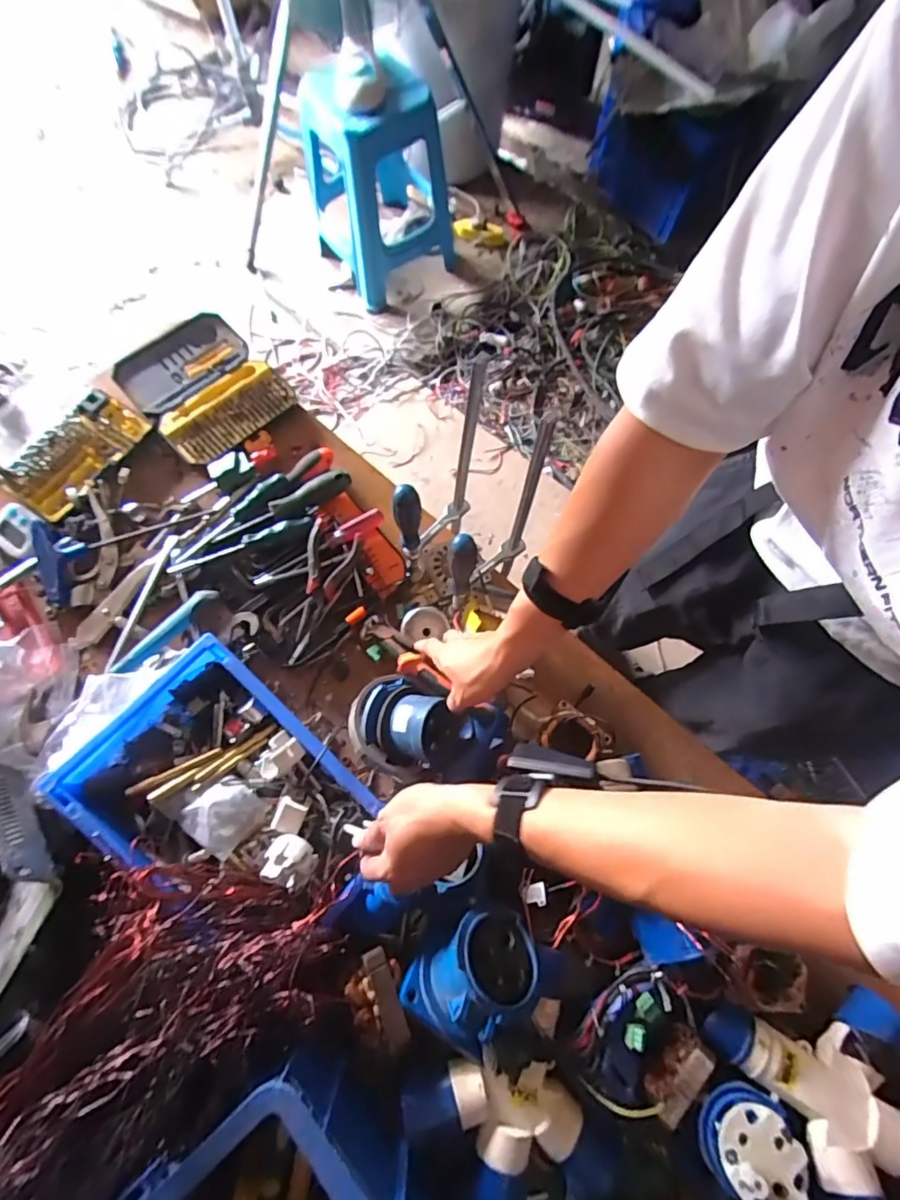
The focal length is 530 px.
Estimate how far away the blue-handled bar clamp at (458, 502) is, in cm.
59.4
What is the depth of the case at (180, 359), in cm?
79.8
